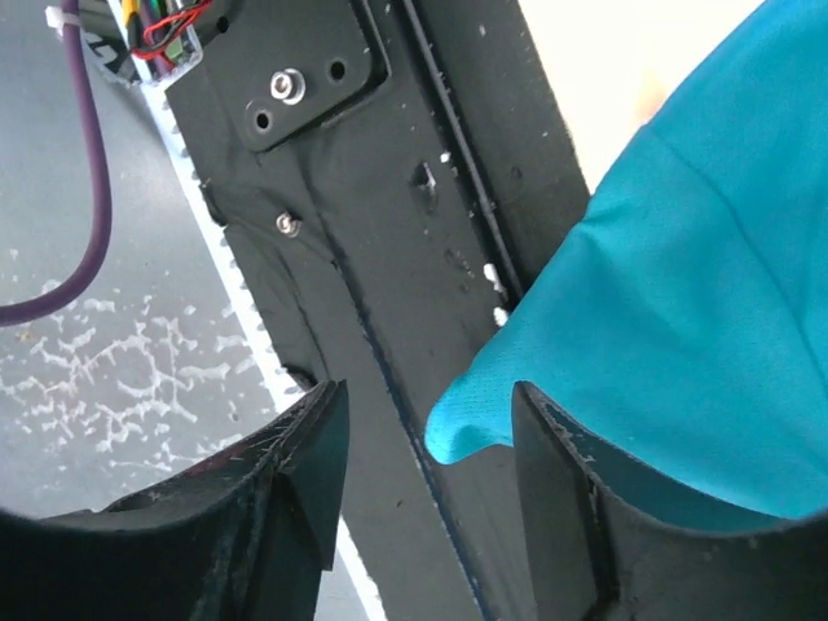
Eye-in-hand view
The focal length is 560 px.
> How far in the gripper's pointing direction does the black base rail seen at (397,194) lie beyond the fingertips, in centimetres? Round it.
About 9 cm
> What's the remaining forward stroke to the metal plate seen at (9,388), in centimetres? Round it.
About 12 cm
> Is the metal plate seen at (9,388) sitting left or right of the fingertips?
Left
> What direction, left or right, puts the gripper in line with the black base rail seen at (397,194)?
Left
